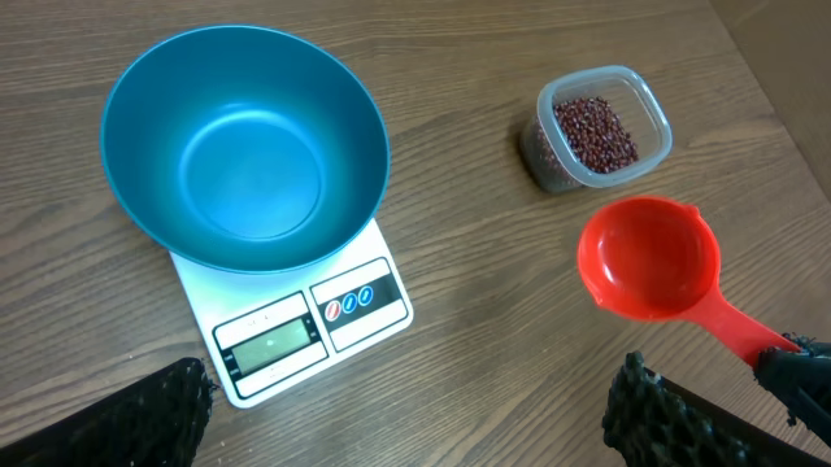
| the bright blue bowl at pixel column 247, row 144 distance (gripper tips) | 281mm |
| gripper lateral delta to the red measuring scoop at pixel column 647, row 251 | 122mm right |
| sideways move to the white scale at pixel column 290, row 322 | 94mm left |
